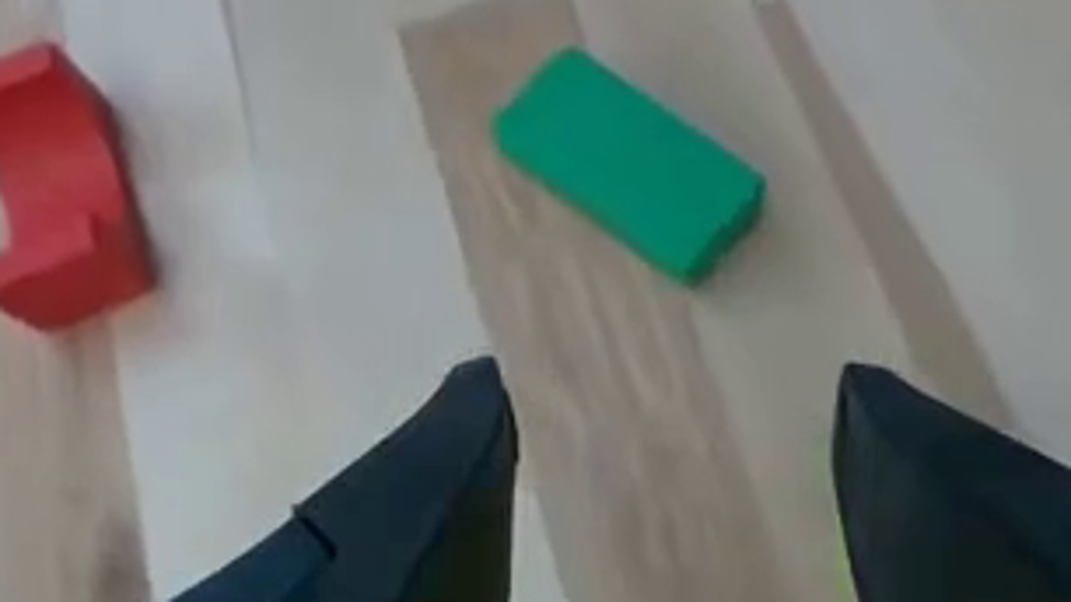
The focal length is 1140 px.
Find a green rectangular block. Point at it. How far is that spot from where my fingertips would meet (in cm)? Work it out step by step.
Where the fingertips would meet: at (672, 430), depth ≈ 11.0 cm
Green rectangular block: at (631, 166), depth ≈ 26.3 cm
Forward = object depth - fingertip depth = 26.3 - 11.0 = 15.3 cm
Right of the fingertips ≈ 0.5 cm
Down from the fingertips ≈ -3.4 cm
Distance = √(forward² + right² + down²) = √(15.3² + 0.5² + (-3.4)²) = 15.7 cm
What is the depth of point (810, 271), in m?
0.263
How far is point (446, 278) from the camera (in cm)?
27.1
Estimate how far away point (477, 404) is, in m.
0.096
